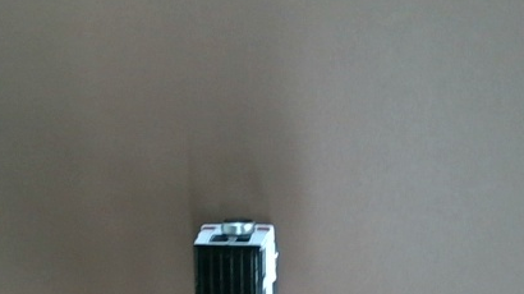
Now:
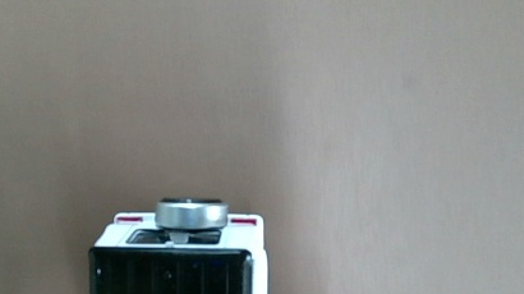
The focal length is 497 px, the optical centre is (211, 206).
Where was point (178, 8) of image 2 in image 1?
out of view
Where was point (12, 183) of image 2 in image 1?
[141, 46]
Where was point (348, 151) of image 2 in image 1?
[315, 27]
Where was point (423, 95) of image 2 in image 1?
out of view
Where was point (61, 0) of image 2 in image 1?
out of view
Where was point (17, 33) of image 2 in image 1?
out of view
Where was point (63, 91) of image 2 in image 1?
out of view
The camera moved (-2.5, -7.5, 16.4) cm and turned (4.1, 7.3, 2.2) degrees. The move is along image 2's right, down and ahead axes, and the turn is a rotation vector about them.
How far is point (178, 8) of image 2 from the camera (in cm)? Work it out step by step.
In image 1: out of view, so can't triangulate
Depth ≈ 16.8 cm
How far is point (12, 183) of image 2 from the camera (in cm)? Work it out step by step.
In image 1: (141, 46)
Lens distortion: small
Without the rotation = (141, 46) rotated by (-4.1, -7.3, -2.2) degrees = (71, 85)
Shift in y = 85 - 183 = -98 px
Pixels from centre = 85 - 206 = -121 px
Depth = (focal length * move down - pixels from centre * move ahead) / shift = (497 * (-7.5) - (-121) * 16.4) / (-98) = (-3727.5 - (-1984.4)) / (-98) = -1743.1 / (-98) = 17.8 cm
